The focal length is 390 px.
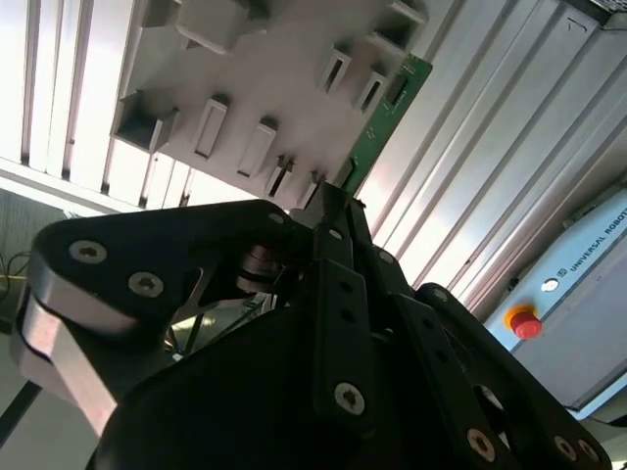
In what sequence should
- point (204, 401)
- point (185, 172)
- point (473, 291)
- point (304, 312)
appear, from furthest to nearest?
point (473, 291)
point (185, 172)
point (304, 312)
point (204, 401)

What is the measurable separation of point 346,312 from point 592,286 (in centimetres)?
43.8

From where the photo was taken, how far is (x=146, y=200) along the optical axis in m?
0.41

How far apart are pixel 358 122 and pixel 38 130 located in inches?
12.05

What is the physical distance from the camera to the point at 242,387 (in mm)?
67

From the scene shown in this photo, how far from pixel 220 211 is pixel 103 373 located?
0.05 m

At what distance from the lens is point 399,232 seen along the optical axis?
16.67 inches

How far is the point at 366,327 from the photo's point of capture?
0.09 metres

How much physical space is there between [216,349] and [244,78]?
0.31 m

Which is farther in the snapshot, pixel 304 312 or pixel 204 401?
pixel 304 312

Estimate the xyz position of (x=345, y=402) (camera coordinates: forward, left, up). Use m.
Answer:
(0.064, -0.006, -0.028)

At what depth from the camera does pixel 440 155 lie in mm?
378

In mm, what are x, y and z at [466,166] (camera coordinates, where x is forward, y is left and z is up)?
(383, -153, 64)

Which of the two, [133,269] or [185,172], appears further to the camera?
[185,172]

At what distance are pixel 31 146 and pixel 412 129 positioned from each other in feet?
1.22

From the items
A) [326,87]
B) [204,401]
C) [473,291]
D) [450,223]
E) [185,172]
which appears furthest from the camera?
[473,291]

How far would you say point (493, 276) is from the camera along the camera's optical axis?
0.45 m

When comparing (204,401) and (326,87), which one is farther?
(326,87)

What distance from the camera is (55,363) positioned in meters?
0.07

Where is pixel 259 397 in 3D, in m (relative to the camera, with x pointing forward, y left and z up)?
(0.067, 0.009, -0.028)

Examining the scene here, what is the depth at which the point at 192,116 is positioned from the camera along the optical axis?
0.35 meters

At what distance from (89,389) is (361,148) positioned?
13.2 centimetres

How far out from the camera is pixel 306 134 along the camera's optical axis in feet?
1.19
